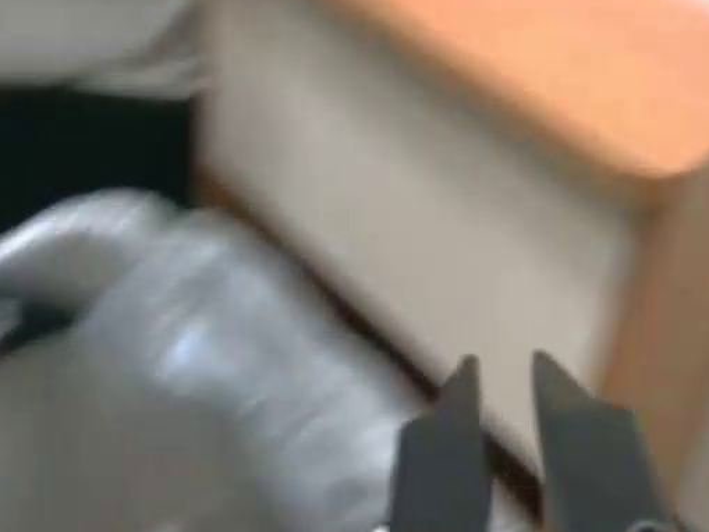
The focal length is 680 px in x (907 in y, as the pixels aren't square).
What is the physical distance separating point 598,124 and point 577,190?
0.089ft

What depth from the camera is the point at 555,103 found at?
1.100 feet

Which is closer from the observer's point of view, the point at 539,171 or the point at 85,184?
the point at 539,171

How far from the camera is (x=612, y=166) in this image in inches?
12.16

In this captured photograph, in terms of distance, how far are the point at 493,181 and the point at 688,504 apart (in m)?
0.471

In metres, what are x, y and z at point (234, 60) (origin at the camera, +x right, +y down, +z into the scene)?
(-0.088, -0.116, 0.543)

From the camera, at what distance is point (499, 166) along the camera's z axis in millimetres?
376

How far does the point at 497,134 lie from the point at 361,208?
12.8 centimetres

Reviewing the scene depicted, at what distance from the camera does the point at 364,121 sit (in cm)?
45.1

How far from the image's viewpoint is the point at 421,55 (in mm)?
378

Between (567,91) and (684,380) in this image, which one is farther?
(684,380)

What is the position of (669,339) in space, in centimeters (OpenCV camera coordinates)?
(20.0, 3.4, 40.6)

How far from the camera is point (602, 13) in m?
0.483

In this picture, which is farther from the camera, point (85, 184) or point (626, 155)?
point (85, 184)

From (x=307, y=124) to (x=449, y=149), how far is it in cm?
13.1

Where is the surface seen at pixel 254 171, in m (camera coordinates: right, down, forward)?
(-0.076, -0.055, 0.558)

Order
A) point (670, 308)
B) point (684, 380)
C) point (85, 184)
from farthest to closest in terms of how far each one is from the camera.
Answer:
point (85, 184)
point (684, 380)
point (670, 308)

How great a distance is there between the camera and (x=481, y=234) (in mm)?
397

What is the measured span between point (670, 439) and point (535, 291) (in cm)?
24.5

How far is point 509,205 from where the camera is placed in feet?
1.238

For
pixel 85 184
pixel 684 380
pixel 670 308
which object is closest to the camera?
pixel 670 308

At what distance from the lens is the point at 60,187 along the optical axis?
586 millimetres

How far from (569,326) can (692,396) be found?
261 mm
